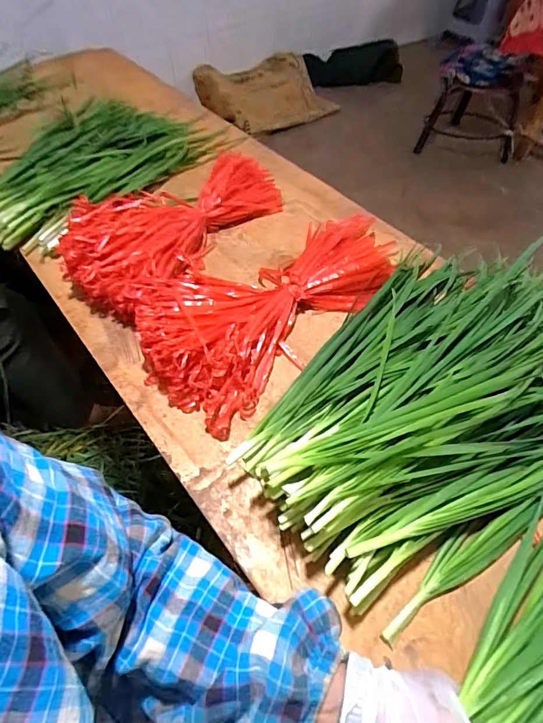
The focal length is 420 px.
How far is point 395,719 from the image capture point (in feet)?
0.818

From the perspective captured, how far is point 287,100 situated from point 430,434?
6.709ft

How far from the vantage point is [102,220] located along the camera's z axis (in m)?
0.532

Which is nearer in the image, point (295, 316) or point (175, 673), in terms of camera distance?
point (175, 673)

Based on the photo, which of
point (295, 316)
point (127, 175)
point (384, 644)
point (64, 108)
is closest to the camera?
point (384, 644)

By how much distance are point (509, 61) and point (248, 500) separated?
6.186 feet

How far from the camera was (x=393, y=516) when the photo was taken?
13.93 inches

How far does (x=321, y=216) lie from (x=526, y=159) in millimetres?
1669

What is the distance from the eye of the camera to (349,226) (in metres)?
0.586

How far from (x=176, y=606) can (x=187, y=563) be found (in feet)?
0.105

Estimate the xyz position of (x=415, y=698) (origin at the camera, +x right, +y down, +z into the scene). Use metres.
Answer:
(0.089, 0.209, 0.260)

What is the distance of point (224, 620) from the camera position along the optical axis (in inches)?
11.33

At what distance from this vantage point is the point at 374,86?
6.219 ft

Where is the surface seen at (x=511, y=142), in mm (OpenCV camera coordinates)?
(1004, -914, 1752)

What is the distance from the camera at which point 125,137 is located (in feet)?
2.346

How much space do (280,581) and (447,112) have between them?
6.552 ft

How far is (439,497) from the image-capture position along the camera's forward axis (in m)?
0.359

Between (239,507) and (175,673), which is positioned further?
(239,507)

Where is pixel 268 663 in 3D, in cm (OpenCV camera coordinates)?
(-0.2, 18.3, 25.5)

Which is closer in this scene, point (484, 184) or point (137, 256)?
point (137, 256)

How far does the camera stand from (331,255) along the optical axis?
55.0 centimetres

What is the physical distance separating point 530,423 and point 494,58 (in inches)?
67.20

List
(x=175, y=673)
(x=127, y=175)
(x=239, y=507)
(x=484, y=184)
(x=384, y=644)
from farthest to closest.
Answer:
(x=484, y=184), (x=127, y=175), (x=239, y=507), (x=384, y=644), (x=175, y=673)
